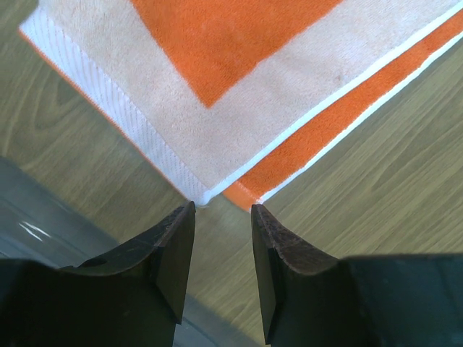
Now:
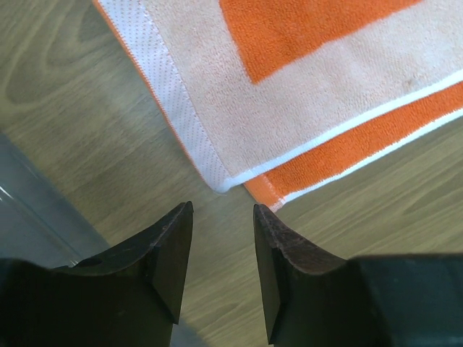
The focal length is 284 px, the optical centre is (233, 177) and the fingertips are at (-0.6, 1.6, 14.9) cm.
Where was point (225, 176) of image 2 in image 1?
[203, 190]
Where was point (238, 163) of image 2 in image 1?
[212, 177]
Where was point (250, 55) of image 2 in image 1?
[199, 85]
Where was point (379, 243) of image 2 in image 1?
[358, 222]
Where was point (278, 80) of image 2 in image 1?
[227, 101]
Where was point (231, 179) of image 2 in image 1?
[209, 192]
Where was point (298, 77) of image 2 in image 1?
[244, 94]
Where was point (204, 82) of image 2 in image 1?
[166, 115]
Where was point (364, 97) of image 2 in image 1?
[304, 98]
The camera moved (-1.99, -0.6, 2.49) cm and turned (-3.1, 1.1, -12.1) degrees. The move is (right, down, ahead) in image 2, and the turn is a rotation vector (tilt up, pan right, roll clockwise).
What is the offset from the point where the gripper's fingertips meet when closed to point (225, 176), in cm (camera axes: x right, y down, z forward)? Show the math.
Same point in image 1: (203, 190)
Lens distortion: small
With the camera's turn undone = (203, 190) rotated by (3.1, -1.1, 12.1) degrees = (197, 168)
Shift in x = 197 − 225 = -28 px
Pixels from centre = 197 − 233 = -36 px
Depth = (focal length × move right − pixels from centre × move ahead) ÷ shift = (284 × (-1.99) − (-36) × 2.49) ÷ (-28) = (-565.16 − (-89.64)) ÷ (-28) = -475.52 ÷ (-28) = 17.0 cm
Right of the camera = (x − centre x) × depth ÷ focal length = (225 − 233) × 17.0 ÷ 284 = -0.5 cm
Down from the camera = (y − centre y) × depth ÷ focal length = (176 − 177) × 17.0 ÷ 284 = -0.1 cm
From the fingertips = (right, down, depth) − fingertips = (-0.5, -0.1, 17.0) − (-0.6, 1.6, 14.9) = (0.1, -1.7, 2.1) cm
If I closed now, would that point be between the fingertips? no
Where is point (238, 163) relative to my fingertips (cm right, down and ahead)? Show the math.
Same point in image 1: (212, 177)
Lens distortion: small
With the camera's turn undone = (212, 177) rotated by (3.1, -1.1, 12.1) degrees = (209, 157)
Shift in x = 209 − 238 = -29 px
Pixels from centre = 209 − 233 = -24 px
Depth = (focal length × move right − pixels from centre × move ahead) ÷ shift = (284 × (-1.99) − (-24) × 2.49) ÷ (-29) = (-565.16 − (-59.76)) ÷ (-29) = -505.4 ÷ (-29) = 17.4 cm
Right of the camera = (x − centre x) × depth ÷ focal length = (238 − 233) × 17.4 ÷ 284 = 0.3 cm
Down from the camera = (y − centre y) × depth ÷ focal length = (163 − 177) × 17.4 ÷ 284 = -0.9 cm
From the fingertips = (right, down, depth) − fingertips = (0.3, -0.9, 17.4) − (-0.6, 1.6, 14.9) = (0.9, -2.5, 2.5) cm
If I closed now, would that point be between the fingertips? no
